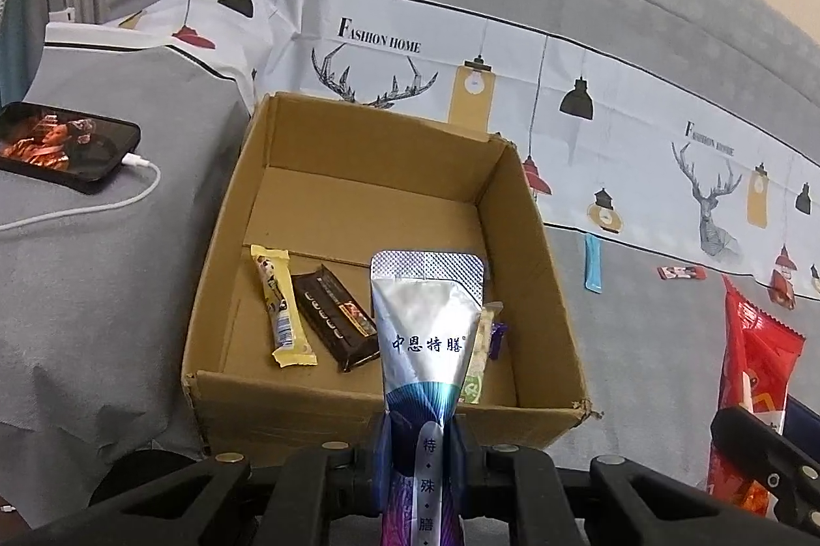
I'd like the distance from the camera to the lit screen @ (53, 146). Looks like 27.9 centimeters.
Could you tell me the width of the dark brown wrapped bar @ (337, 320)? About 4.7 centimeters, judging by the image.
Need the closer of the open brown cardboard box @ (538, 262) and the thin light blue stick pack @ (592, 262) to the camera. The open brown cardboard box is closer.
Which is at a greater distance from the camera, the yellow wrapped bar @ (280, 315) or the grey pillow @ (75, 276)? The yellow wrapped bar is further away.
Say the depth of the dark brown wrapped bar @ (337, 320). Its depth is about 41.6 centimeters.
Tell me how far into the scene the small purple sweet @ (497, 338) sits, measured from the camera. Around 46.0 centimeters.
